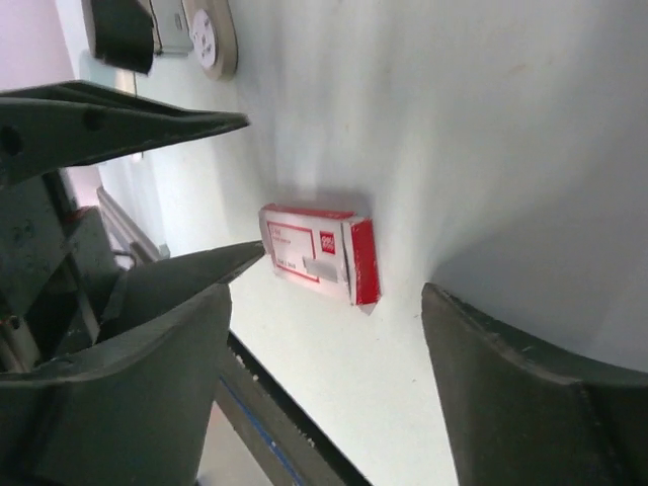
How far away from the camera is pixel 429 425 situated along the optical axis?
0.170m

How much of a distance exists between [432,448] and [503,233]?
0.108m

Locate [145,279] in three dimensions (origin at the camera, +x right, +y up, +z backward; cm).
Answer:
(-9.2, -1.7, -19.8)

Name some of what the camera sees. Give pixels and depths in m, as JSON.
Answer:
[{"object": "flat pink-and-red box", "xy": [319, 257], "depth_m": 0.177}, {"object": "black rail", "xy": [272, 424], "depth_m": 0.331}]

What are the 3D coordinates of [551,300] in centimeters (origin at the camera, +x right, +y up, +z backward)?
(6.3, -1.5, -11.1)

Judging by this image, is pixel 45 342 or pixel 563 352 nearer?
pixel 563 352

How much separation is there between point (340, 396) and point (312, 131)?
0.474ft

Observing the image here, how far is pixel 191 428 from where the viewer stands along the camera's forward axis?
0.347ft

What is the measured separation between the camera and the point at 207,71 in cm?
22.2

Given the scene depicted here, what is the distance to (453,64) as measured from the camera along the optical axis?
0.374 feet

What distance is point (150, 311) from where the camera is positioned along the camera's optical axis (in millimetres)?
174

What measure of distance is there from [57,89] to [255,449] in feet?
1.165

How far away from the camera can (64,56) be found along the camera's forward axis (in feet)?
1.867

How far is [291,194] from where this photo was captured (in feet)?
0.665

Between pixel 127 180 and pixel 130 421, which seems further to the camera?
pixel 127 180

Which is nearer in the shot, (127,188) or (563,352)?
(563,352)

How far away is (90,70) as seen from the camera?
18.70 inches

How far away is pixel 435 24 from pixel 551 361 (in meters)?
0.096
